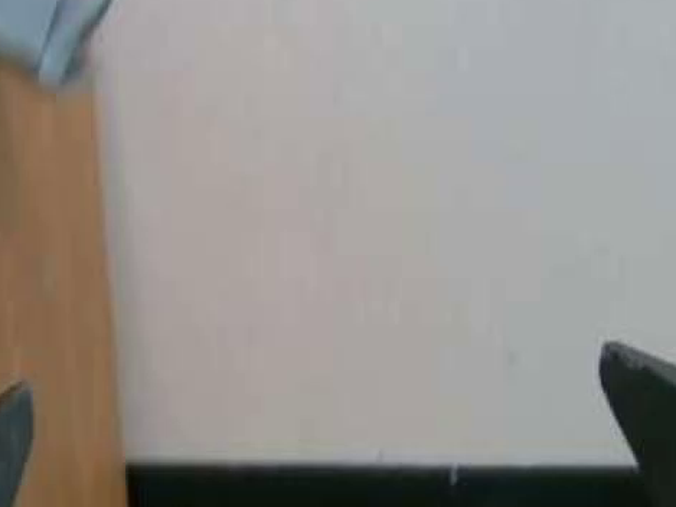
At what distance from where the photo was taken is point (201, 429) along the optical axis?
767mm

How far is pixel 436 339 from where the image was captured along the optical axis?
0.78 meters

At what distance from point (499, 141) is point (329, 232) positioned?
183 millimetres

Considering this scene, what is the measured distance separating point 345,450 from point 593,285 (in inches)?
11.86

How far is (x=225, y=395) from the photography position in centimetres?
77.3

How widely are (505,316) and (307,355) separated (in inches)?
8.52

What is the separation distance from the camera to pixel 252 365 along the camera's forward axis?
0.77m

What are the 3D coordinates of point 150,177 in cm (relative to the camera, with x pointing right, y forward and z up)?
(-19.0, 69.8, 5.8)

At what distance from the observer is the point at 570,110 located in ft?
2.40

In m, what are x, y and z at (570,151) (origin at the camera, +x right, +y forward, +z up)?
(0.231, 0.741, 0.076)

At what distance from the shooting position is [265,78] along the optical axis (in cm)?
68.7

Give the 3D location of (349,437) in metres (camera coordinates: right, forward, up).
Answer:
(0.012, 0.804, -0.158)

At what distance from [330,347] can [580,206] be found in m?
0.28

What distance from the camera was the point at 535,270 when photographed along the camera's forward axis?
772 mm

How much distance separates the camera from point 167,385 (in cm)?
75.9

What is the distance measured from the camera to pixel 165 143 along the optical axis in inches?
27.25

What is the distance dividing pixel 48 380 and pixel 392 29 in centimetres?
40.3

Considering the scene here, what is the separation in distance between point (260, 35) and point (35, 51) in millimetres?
385
